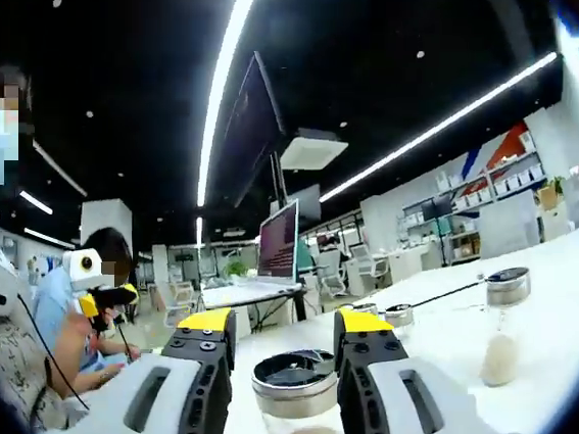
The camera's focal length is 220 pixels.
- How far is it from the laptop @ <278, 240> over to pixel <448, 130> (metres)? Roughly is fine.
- Around 4.6 metres.
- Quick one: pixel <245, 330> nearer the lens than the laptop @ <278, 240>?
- No.
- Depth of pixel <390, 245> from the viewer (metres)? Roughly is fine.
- Its depth is about 4.9 metres.
